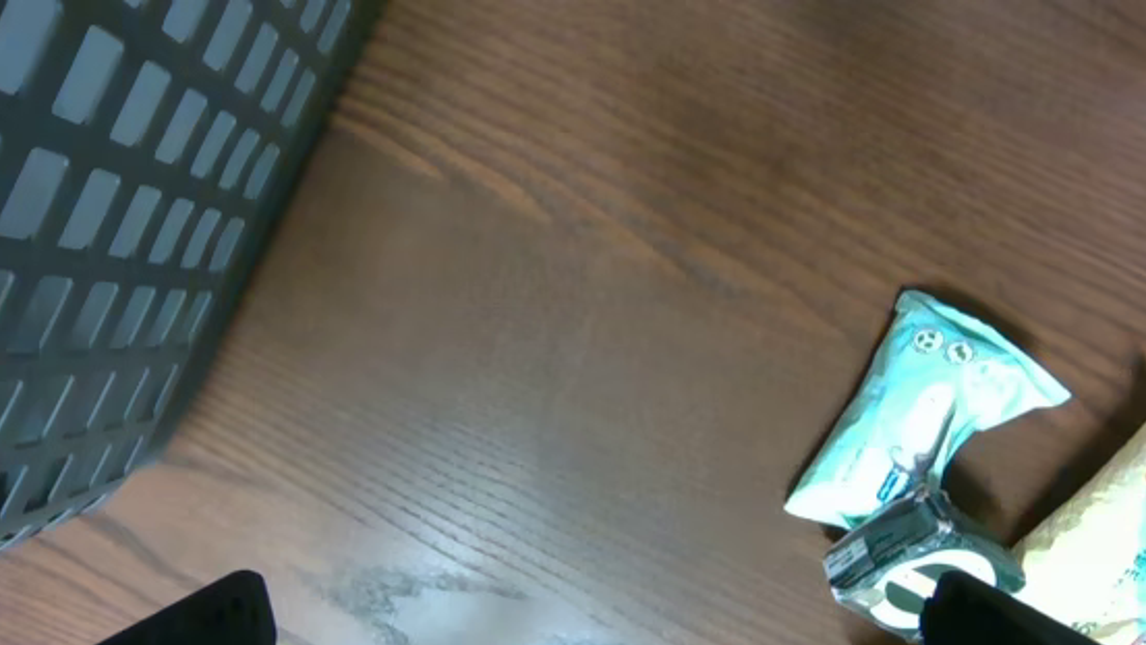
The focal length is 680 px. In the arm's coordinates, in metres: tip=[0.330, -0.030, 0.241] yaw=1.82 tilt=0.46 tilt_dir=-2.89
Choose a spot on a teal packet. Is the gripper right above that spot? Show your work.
Teal packet: pixel (952, 382)
Where the gripper would land: (588, 444)
Error right in the image ~ 0.168 m
Error up in the image ~ 0.033 m
Image right, in the arm's axes = (cos(yaw), sin(yaw)) = (cos(1.82), sin(1.82)) = (-0.247, 0.969)
Image up, in the arm's axes = (-sin(yaw), cos(yaw)) = (-0.969, -0.247)
Move = error right * image right + error up * image up = 0.168 * (-0.247, 0.969) + 0.033 * (-0.969, -0.247) = (-0.073, 0.155) m
Goal = tip + move = (0.330, -0.030) + (-0.073, 0.155) = (0.257, 0.125) m
Distance to move = sqrt((-0.073)**2 + 0.155**2) = 0.171 m
Lined up (within 0.02 m)? 0.171 >= 0.02, so no
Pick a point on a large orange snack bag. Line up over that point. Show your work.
Large orange snack bag: pixel (1132, 558)
Where the gripper would land: (588, 444)
Error right in the image ~ 0.237 m
Error up in the image ~ -0.042 m
Image right, in the arm's axes = (cos(yaw), sin(yaw)) = (cos(1.82), sin(1.82)) = (-0.247, 0.969)
Image up, in the arm's axes = (-sin(yaw), cos(yaw)) = (-0.969, -0.247)
Move = error right * image right + error up * image up = 0.237 * (-0.247, 0.969) + (-0.042) * (-0.969, -0.247) = (-0.018, 0.240) m
Goal = tip + move = (0.330, -0.030) + (-0.018, 0.240) = (0.312, 0.210) m
Distance to move = sqrt((-0.018)**2 + 0.240**2) = 0.241 m
Lined up already (within 0.02 m)? 0.241 >= 0.02, so no
